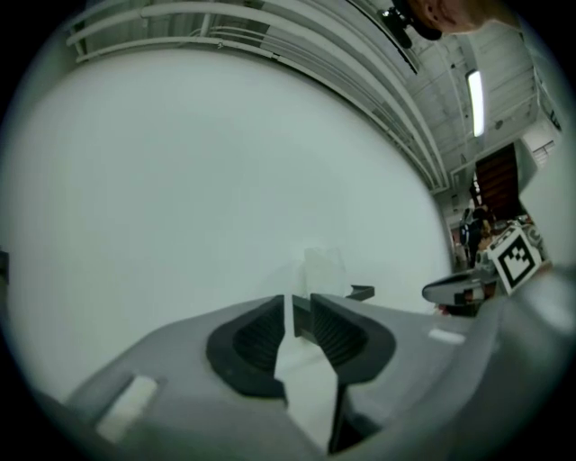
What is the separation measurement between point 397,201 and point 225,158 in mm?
1005

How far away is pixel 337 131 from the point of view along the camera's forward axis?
25.39 inches

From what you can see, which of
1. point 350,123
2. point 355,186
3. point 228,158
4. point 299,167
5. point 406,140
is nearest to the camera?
point 228,158

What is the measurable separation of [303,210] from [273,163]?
0.158 meters

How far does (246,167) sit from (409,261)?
3.233 feet

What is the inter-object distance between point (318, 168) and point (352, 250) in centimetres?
30.6

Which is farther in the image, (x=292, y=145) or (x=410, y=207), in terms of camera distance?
(x=410, y=207)

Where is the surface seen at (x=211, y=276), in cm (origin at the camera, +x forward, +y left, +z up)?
(22.8, 15.1, -9.1)

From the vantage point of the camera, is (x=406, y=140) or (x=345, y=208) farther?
(x=406, y=140)

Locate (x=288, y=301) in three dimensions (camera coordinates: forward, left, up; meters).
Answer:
(0.279, 0.007, -0.159)

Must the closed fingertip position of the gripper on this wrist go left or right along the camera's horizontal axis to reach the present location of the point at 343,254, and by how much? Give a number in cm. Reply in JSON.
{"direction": "right", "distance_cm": 15.5}

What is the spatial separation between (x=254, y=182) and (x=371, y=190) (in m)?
0.578

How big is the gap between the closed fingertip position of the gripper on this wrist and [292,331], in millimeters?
232

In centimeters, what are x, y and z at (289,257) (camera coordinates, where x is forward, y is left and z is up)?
(31.2, 0.5, -6.5)

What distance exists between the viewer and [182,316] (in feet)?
0.602

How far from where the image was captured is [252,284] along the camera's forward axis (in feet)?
0.851

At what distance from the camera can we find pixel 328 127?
0.607m

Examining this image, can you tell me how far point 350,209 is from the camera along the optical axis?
1.569 feet

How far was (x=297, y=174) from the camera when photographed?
0.389 meters

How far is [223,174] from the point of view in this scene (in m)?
0.283

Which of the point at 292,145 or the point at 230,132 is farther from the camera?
the point at 292,145

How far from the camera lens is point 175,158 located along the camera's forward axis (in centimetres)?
23.5

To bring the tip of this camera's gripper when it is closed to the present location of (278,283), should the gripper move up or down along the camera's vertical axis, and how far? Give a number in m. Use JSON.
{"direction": "down", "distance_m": 0.065}

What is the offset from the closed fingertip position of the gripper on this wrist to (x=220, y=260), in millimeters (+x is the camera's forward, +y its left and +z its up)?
(132, 147, -8)

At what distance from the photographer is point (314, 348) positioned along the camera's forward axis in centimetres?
27.0

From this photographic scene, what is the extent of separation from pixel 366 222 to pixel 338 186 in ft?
0.627

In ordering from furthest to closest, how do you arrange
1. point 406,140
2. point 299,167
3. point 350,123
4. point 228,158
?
1. point 406,140
2. point 350,123
3. point 299,167
4. point 228,158
